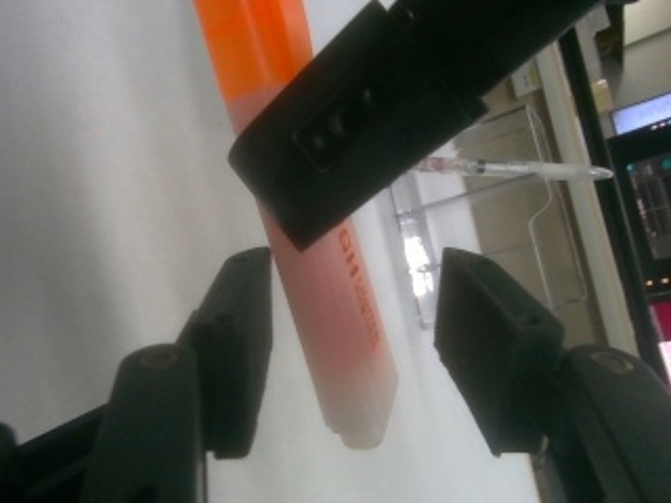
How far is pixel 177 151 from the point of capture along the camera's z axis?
0.174 metres

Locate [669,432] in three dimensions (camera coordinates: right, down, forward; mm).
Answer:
(39, 21, 55)

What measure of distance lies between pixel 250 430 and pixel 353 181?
44mm

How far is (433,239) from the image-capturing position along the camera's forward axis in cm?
31.6

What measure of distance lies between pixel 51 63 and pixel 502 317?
150 millimetres

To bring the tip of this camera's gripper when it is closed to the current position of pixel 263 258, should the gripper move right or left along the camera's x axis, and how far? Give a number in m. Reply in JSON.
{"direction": "left", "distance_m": 0.018}

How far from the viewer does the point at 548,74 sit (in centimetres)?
159.8

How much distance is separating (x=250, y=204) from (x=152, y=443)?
15.9 cm

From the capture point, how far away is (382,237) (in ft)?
1.007

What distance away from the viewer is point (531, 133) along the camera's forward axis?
278 mm

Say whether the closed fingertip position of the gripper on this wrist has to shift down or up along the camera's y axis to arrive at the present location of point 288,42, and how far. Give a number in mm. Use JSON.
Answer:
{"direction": "up", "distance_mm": 46}

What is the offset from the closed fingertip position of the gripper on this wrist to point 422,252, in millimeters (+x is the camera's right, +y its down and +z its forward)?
(57, -6, 208)

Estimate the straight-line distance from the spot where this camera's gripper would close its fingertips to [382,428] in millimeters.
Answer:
36

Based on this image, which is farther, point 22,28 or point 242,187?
point 242,187

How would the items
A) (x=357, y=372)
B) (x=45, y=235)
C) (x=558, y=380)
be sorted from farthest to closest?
(x=45, y=235) > (x=357, y=372) > (x=558, y=380)

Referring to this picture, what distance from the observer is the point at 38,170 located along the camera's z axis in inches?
5.02

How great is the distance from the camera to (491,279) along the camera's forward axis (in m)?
0.084

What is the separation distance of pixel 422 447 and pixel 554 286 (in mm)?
144

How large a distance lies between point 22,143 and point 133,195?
36 mm

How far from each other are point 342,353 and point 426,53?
0.061 m

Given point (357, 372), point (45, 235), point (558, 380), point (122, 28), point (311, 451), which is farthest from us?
point (311, 451)

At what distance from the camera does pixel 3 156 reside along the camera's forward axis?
4.74 inches

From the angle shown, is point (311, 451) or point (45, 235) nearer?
point (45, 235)

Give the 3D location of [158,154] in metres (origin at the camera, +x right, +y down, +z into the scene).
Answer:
(-0.066, -0.036, 0.166)

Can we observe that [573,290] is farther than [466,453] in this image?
No

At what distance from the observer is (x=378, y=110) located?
68mm

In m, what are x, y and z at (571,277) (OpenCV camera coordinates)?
(0.162, 0.018, 0.320)
